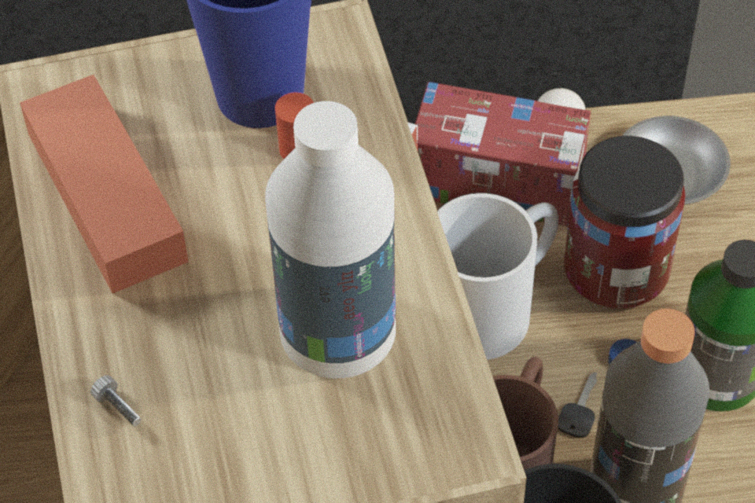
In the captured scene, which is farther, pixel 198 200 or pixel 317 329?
pixel 198 200

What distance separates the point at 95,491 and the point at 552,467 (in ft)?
1.038

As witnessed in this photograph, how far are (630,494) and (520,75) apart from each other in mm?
796

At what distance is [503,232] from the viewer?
1.277 meters

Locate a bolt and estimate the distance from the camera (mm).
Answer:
(108, 393), 959 mm

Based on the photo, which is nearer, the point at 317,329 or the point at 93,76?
the point at 317,329

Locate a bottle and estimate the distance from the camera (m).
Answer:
[652,413], 1.083 m

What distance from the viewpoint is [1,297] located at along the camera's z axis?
4.027 ft

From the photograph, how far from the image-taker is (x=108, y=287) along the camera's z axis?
101.2cm

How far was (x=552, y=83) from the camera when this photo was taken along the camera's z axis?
74.53 inches

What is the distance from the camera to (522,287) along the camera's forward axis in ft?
4.056

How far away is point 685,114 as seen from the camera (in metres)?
1.421

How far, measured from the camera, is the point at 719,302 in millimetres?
1180

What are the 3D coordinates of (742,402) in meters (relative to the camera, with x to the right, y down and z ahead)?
(0.255, 0.105, 1.256)

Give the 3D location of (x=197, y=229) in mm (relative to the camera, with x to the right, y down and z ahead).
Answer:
(-104, -12, 1035)

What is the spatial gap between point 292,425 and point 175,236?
0.419ft

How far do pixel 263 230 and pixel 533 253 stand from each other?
0.255 metres

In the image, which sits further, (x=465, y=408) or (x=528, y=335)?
(x=528, y=335)

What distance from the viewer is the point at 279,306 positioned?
0.952 m
